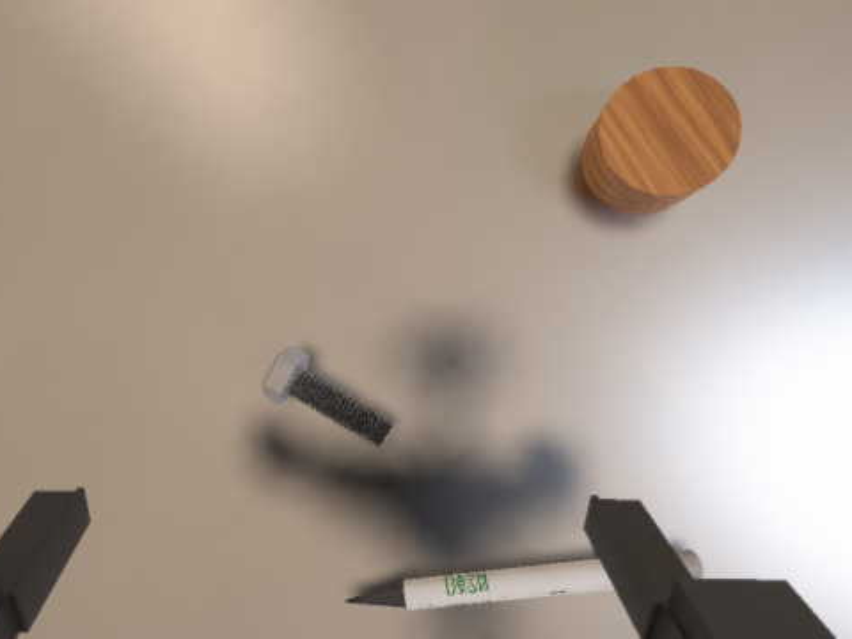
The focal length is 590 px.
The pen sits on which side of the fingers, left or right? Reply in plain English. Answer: From what I can see, right.
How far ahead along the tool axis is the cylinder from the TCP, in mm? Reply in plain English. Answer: 60 millimetres ahead.
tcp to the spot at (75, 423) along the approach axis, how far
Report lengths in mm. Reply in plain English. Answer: It's 70 millimetres.
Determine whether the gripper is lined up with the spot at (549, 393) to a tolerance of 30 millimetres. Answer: no
